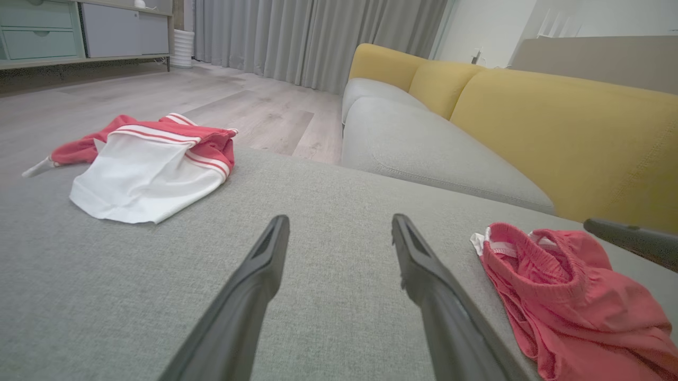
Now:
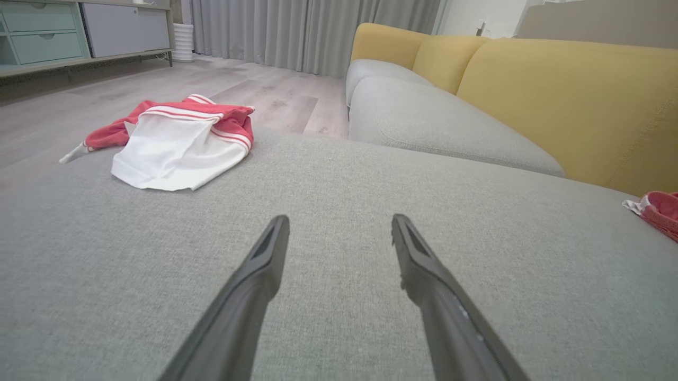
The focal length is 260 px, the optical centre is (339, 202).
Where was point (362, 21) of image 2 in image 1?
[362, 40]
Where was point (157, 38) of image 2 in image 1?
[156, 43]
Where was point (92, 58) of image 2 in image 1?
[86, 58]
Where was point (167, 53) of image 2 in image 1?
[166, 58]
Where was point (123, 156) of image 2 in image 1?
[84, 180]
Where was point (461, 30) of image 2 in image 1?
[457, 57]
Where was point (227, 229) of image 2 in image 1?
[186, 276]
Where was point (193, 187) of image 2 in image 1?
[155, 220]
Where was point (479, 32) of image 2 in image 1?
[474, 60]
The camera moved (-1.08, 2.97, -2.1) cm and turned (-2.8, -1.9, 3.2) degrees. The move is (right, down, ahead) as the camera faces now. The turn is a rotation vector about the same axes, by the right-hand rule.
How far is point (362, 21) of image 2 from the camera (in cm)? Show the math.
Same point in image 1: (362, 40)
Lens distortion: small
Without the rotation = (362, 40) rotated by (2.8, 1.9, -3.2) degrees = (362, 20)
Shift in y = 20 - 21 = -1 px, too small to triangulate
Estimated depth: about 316.5 cm
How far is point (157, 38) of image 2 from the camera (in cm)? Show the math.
Same point in image 1: (156, 43)
Lens distortion: too large to triangulate
Estimated depth: about 217.3 cm
